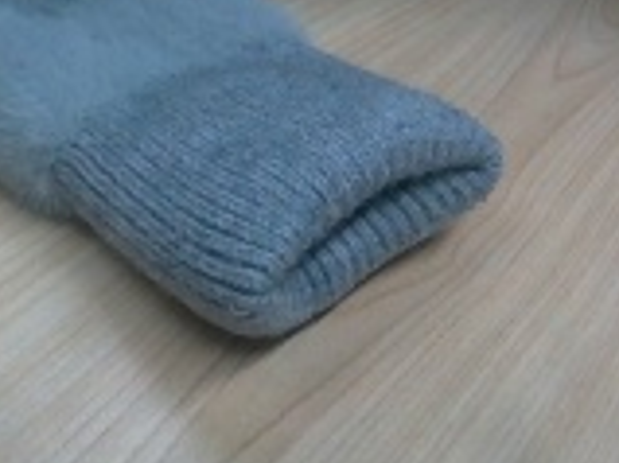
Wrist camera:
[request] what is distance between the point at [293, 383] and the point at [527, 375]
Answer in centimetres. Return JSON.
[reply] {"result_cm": 4.9}
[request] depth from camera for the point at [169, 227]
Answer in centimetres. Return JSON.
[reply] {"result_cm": 16.3}
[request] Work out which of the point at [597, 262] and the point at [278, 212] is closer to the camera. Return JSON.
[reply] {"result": "point at [278, 212]"}
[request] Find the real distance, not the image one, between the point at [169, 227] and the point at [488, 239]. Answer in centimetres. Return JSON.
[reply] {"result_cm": 8.4}
